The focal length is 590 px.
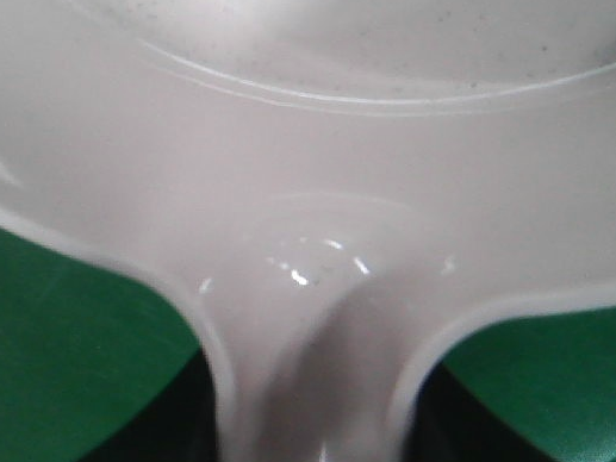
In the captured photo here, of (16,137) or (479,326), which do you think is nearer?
(16,137)

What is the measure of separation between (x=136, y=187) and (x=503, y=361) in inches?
5.14

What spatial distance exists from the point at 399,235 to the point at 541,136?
0.114 feet

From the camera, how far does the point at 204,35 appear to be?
0.134m

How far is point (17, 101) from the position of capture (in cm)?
10.7

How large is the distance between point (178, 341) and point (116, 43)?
3.67 inches

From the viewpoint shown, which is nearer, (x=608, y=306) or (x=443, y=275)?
(x=443, y=275)

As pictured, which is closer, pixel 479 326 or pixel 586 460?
pixel 479 326

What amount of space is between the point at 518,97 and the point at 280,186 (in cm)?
5.8

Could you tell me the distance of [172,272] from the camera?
11.6cm

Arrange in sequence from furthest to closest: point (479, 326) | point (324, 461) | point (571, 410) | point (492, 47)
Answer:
point (571, 410) → point (479, 326) → point (492, 47) → point (324, 461)

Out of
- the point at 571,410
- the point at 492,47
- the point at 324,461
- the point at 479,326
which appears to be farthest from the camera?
the point at 571,410

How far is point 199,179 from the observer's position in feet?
0.373

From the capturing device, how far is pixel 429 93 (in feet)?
0.450

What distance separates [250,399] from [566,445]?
0.149 meters

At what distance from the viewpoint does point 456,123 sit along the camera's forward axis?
13.1cm

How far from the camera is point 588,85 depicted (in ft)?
0.387

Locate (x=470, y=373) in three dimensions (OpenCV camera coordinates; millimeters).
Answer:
(48, 42, 177)

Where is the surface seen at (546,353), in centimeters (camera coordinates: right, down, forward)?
(7.3, 3.7, 18.2)

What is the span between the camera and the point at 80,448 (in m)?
0.246

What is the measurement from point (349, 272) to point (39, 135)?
0.060 m

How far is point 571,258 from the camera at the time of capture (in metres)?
0.107

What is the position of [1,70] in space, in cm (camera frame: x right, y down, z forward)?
(-5.6, -3.0, 10.9)
